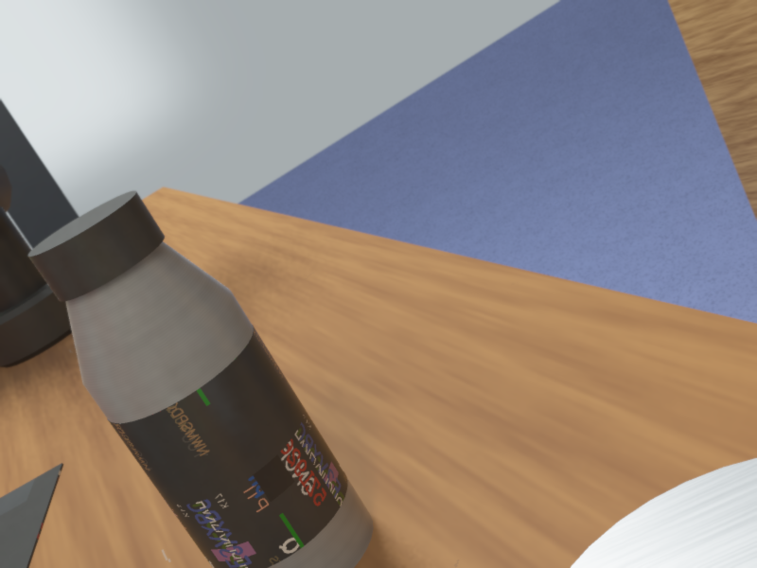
The depth at the bottle at (200, 397) is 230 mm.
The camera sees point (277, 181) at a depth of 4818 mm.
In camera coordinates, point (140, 566) has a depth of 313 mm.
